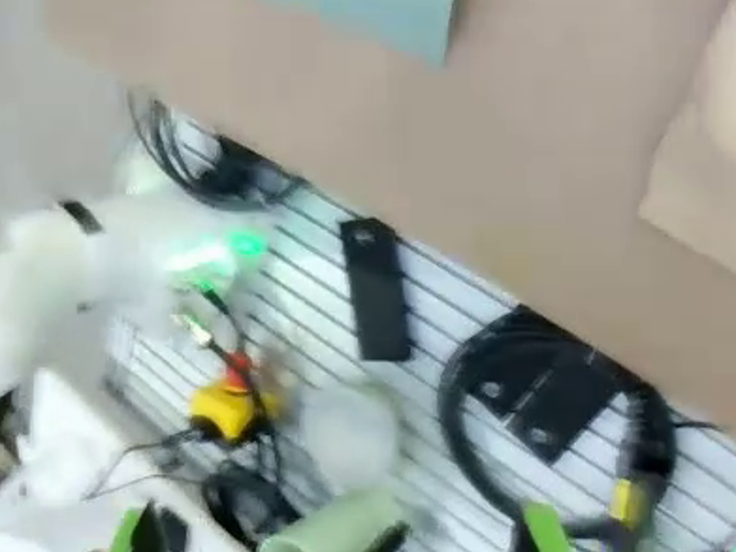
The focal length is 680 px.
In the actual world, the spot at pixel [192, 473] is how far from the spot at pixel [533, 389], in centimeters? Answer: approx. 50.5 cm
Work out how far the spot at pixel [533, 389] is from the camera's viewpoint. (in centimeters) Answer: approx. 61.1 cm
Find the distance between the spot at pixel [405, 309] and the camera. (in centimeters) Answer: approx. 68.1 cm
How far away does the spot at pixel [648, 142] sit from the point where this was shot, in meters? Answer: approx. 0.401 m
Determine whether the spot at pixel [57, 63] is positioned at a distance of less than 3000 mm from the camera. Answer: yes
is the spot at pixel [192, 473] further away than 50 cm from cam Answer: yes
